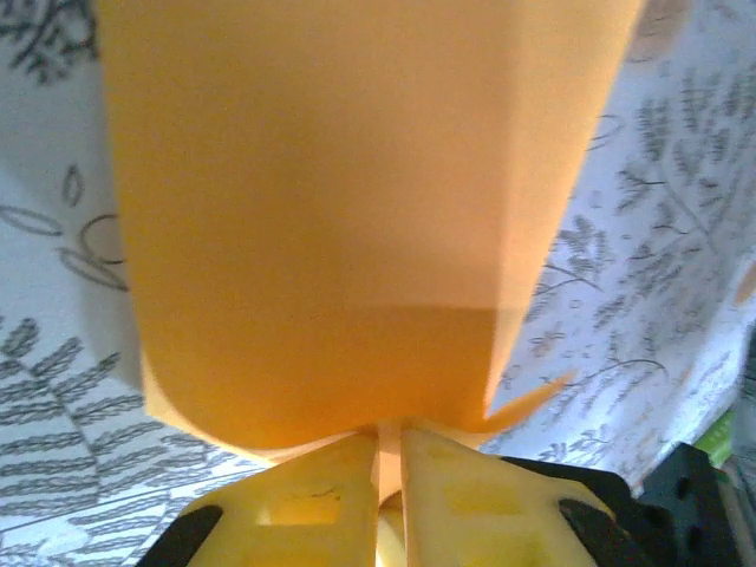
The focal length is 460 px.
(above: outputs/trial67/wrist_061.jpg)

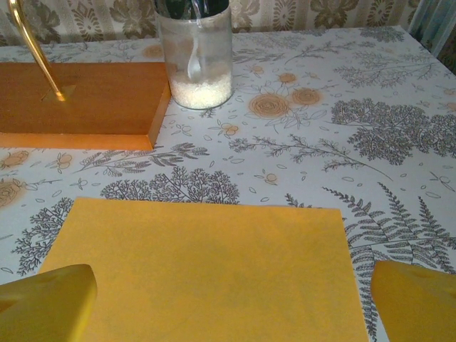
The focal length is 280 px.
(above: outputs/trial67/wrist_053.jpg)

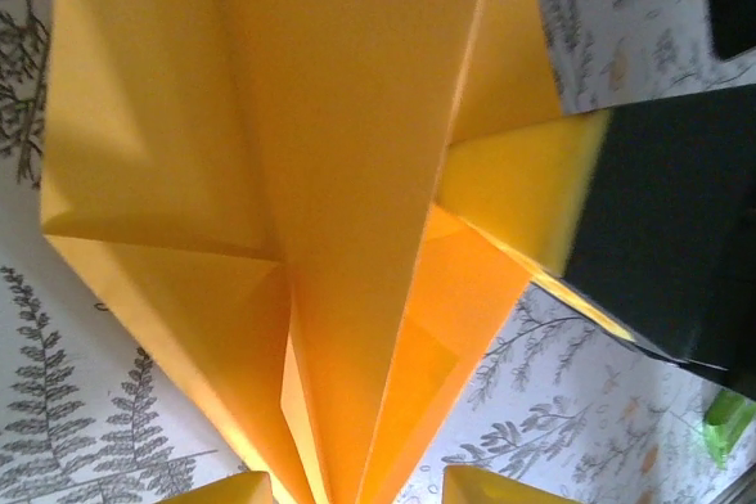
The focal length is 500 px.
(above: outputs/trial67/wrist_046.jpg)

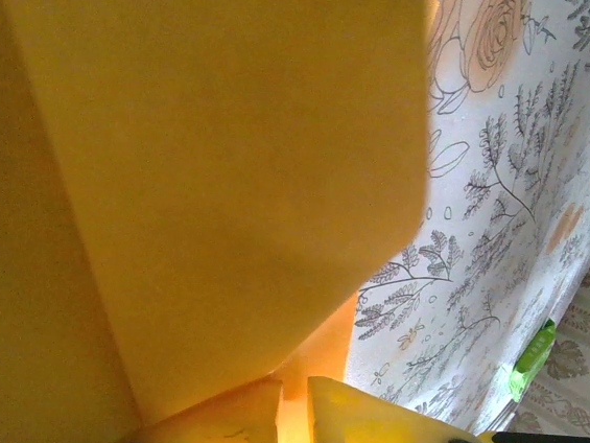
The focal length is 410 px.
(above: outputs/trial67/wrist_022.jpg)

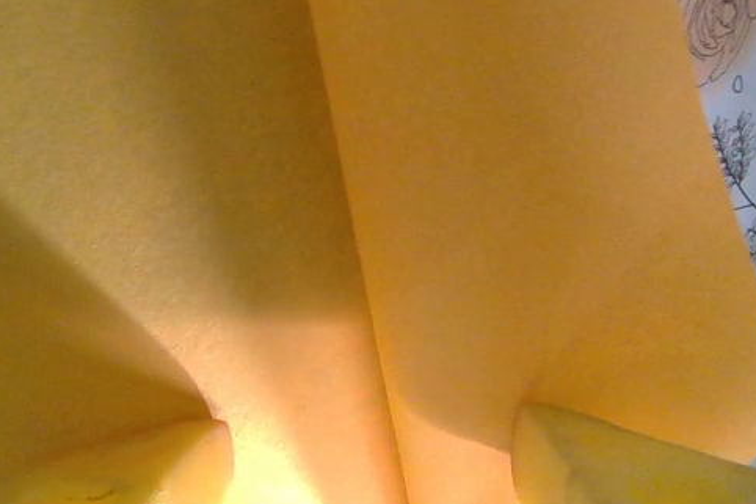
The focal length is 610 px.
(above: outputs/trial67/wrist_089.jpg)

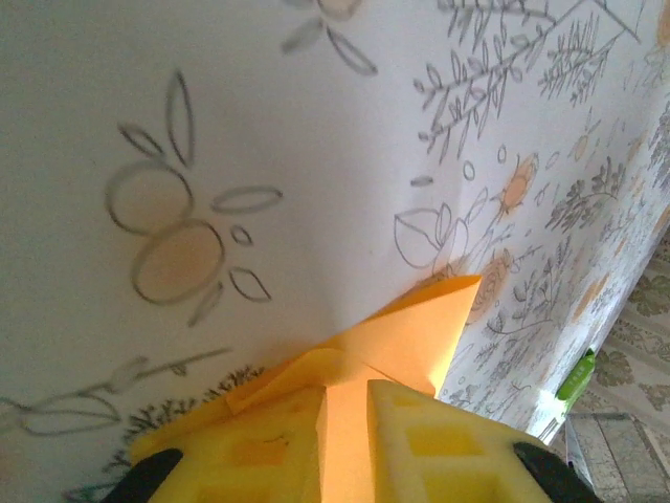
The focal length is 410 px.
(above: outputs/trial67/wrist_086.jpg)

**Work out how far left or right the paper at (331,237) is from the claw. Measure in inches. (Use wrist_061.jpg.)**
left 0.4 inches

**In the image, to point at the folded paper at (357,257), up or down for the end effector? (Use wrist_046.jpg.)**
up

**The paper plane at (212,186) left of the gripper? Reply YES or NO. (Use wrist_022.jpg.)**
YES

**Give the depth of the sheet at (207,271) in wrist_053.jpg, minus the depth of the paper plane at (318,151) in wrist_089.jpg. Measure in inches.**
3.6 inches

